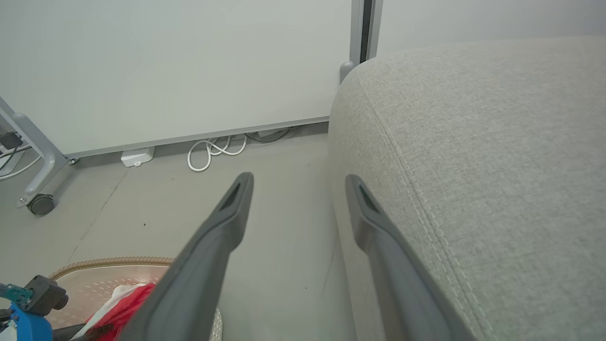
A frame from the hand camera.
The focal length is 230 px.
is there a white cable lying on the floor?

yes

Need depth of point <402, 257> from the camera. Measure in inches.

~2.5 inches

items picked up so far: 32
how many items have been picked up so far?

32 items

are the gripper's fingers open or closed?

open

Camera distance of the seat at pixel <473, 141> in inches?

~6.8 inches

What's the camera-distance offset of point <258, 128> beyond point <117, 312> in inches?

~16.2 inches

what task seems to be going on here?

unclear, maybe tidying items into a basket

What distance separates the small white box at pixel <138, 157> from the camera in inches?

~29.5 inches

